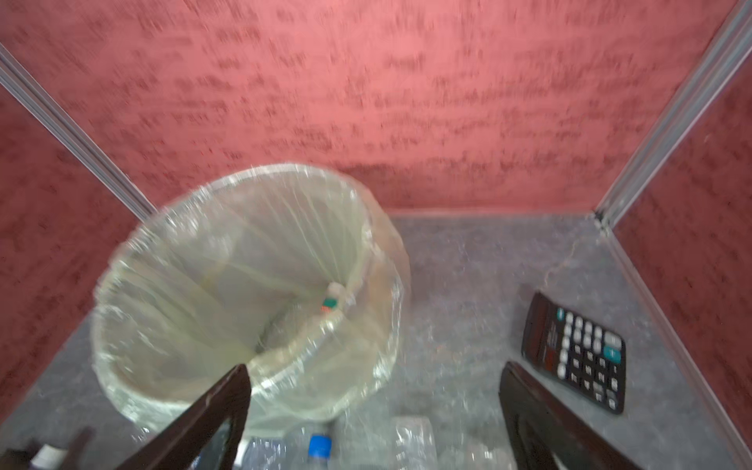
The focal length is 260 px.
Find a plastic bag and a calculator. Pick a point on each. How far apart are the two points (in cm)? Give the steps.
Plastic bag: pixel (215, 281), depth ≈ 37.5 cm
Calculator: pixel (570, 346), depth ≈ 41.1 cm
Gap in the image plane ≈ 54.2 cm
Depth gap = 41.1 - 37.5 = 3.6 cm
Straight-line distance = sqrt(gap in the image plane^2 + depth gap^2) = sqrt(54.2^2 + 3.6^2) = 54.3 cm
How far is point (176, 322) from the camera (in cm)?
28.8
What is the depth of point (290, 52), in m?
0.436
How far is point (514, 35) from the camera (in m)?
0.396
